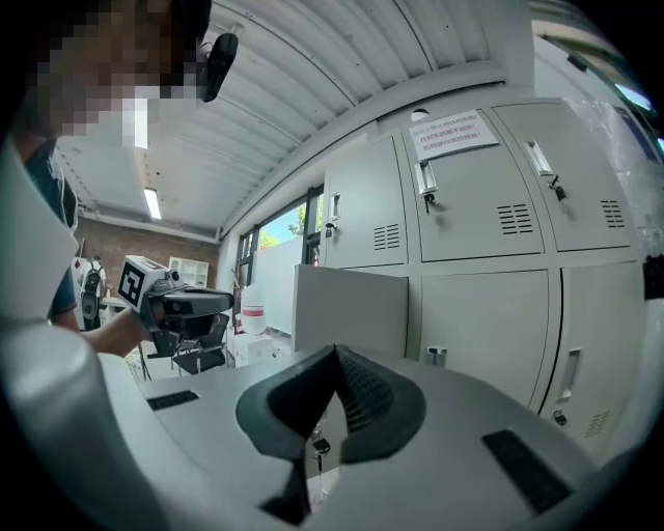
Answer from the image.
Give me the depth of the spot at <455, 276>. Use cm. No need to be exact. 27 centimeters.
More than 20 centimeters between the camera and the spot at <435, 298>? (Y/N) Y.
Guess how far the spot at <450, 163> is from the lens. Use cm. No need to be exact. 30 centimeters.
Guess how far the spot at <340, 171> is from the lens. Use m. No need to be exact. 0.54 meters.
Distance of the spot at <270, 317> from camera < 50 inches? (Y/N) N.
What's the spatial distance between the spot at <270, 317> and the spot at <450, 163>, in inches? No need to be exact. 100 inches.
